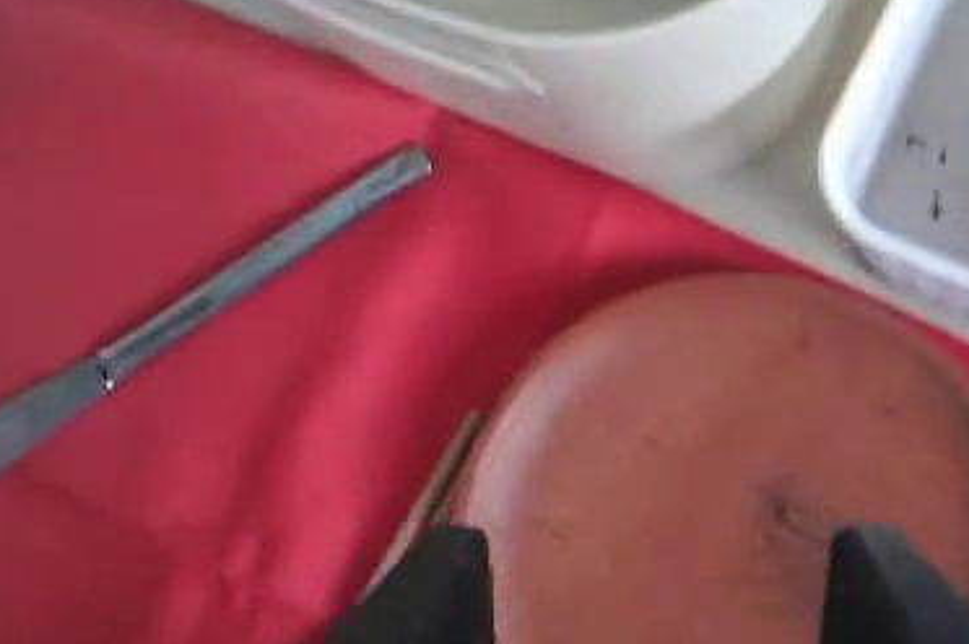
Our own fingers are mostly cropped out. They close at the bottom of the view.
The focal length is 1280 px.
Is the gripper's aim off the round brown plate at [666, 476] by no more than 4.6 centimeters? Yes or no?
No
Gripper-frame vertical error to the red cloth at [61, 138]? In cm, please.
2.4 down
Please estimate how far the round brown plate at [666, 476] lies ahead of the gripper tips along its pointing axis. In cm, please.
19.1
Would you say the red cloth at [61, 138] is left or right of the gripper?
left
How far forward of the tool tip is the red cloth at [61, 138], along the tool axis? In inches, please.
10.5
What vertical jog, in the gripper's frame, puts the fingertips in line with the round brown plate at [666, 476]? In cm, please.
9.5 down
